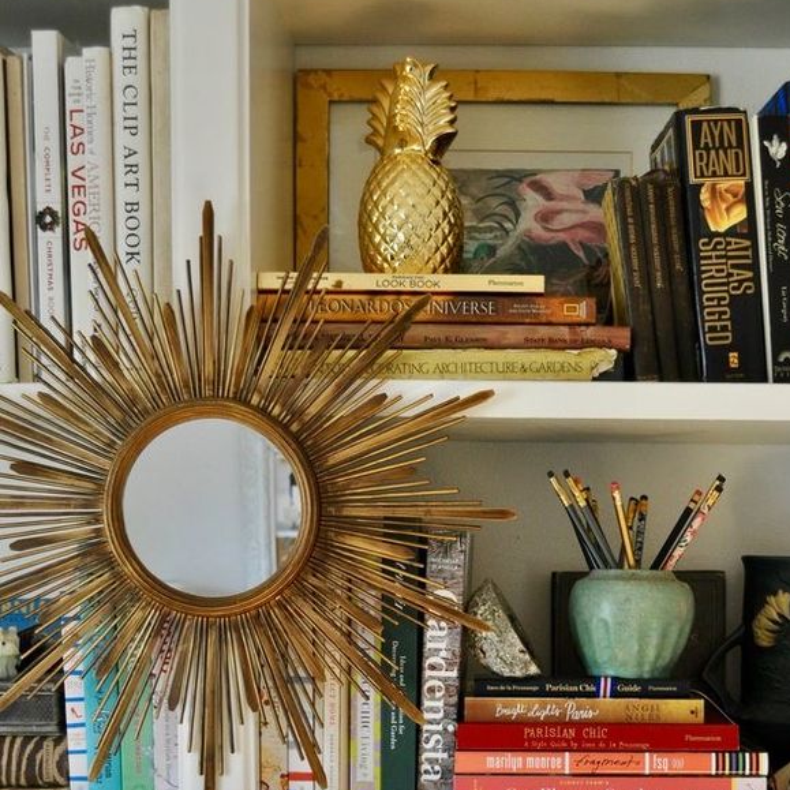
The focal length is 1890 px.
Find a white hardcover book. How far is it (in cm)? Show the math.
Location: (51, 179)
Edges: (47, 30), (53, 333)
Size in pixels = sqrt((53 - 47)**2 + (333 - 30)**2) = 303 px
Physical size ~ 24.2 cm
Depth = focal length * physical size / size in pixels = 1890 * 24.2 / 303 = 151.0 cm
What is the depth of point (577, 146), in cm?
171.3
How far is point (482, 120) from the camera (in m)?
1.711
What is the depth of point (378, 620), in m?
1.538
